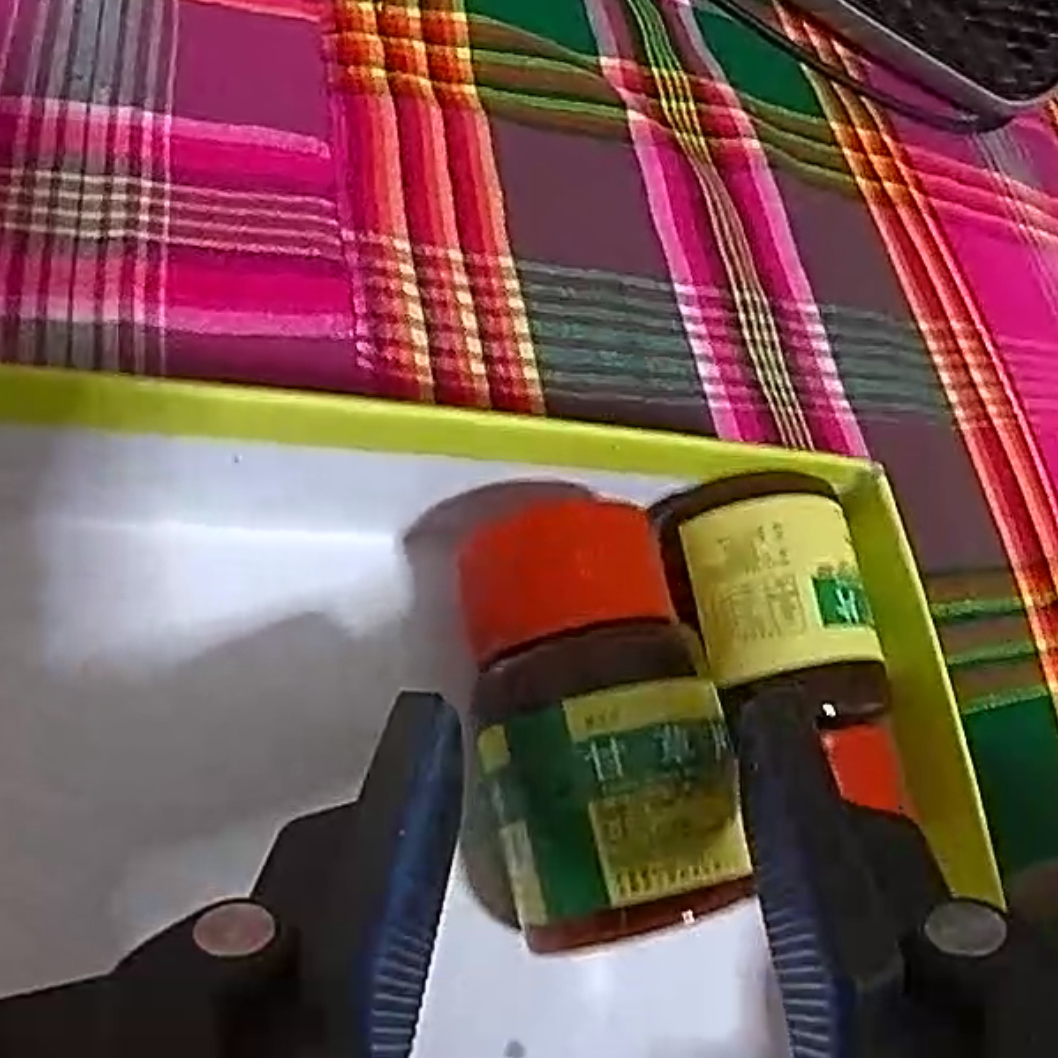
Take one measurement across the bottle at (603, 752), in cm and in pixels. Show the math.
Actual span: about 5.5 cm
Edges: (540, 504), (649, 931)
Apparent span = sqrt((649 - 540)^2 + (931 - 504)^2) = 441 px
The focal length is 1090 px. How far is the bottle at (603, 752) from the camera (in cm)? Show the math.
Distance = focal length * actual span / apparent span = 1090 * 5.5 / 441 = 13.6 cm
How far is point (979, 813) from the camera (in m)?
0.151
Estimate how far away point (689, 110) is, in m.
0.255
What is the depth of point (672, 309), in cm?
21.8
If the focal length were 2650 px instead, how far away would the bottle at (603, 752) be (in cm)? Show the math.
Distance = focal length * actual span / apparent span = 2650 * 5.5 / 441 = 33.0 cm
